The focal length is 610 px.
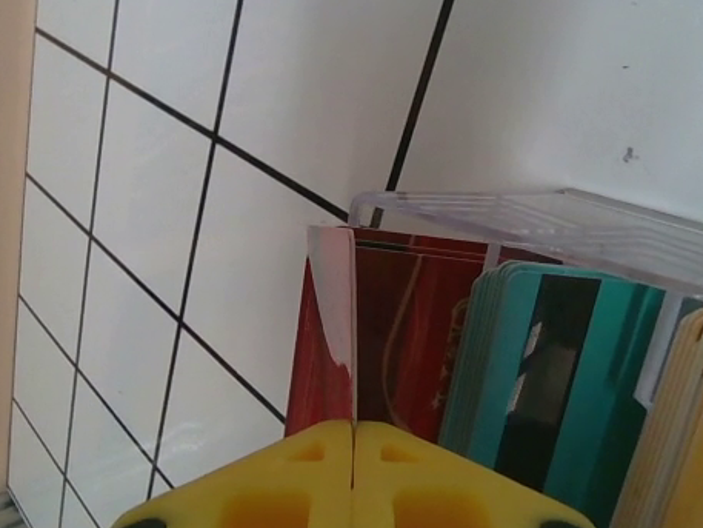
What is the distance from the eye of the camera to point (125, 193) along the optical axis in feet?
1.083

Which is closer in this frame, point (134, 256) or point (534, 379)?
point (534, 379)

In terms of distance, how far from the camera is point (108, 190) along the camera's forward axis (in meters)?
0.341

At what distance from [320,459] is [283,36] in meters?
0.190

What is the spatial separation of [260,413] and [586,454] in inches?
6.98

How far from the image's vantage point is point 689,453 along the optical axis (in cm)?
11.5

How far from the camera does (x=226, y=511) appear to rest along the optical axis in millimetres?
71

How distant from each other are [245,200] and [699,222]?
174 mm

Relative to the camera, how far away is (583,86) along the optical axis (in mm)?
161

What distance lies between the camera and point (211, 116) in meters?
0.269

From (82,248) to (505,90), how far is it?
0.294 m

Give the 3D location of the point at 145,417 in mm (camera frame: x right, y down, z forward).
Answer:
(-119, 88, 352)

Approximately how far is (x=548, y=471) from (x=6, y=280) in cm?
46.9

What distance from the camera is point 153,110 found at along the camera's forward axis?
299 millimetres

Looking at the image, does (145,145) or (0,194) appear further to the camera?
(0,194)

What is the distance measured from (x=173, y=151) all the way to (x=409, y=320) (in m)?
0.198

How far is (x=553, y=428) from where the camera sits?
5.01 inches

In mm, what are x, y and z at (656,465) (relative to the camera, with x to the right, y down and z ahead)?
(59, 39, 120)

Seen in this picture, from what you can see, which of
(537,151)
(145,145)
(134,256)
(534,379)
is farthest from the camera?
(134,256)

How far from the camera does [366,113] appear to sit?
210mm

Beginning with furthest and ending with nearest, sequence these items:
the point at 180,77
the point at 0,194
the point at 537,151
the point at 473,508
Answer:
1. the point at 0,194
2. the point at 180,77
3. the point at 537,151
4. the point at 473,508

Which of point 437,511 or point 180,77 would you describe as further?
point 180,77

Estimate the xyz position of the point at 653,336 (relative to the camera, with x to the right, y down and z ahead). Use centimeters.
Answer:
(6.0, 1.4, 12.1)
